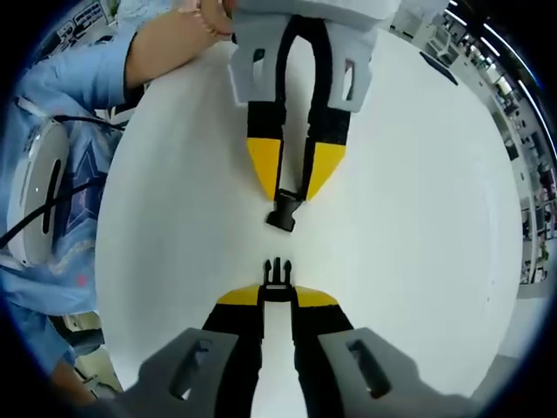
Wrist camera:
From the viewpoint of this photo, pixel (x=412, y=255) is 131 millimetres away.
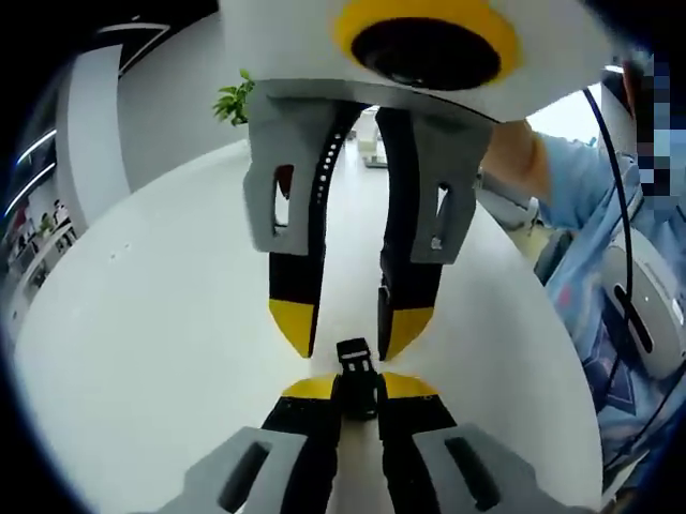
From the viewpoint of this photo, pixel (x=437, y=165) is 70 millimetres away.
